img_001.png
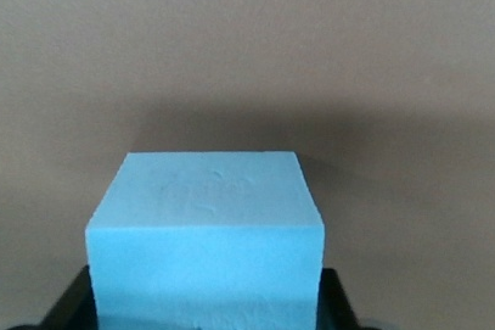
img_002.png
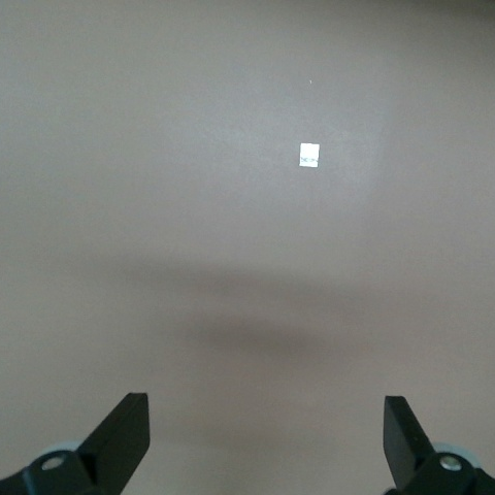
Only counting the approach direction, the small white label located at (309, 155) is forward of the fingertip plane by 384 mm.
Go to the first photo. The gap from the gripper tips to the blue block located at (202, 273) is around 44 mm.
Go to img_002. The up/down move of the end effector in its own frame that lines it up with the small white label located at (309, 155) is 158 mm up.
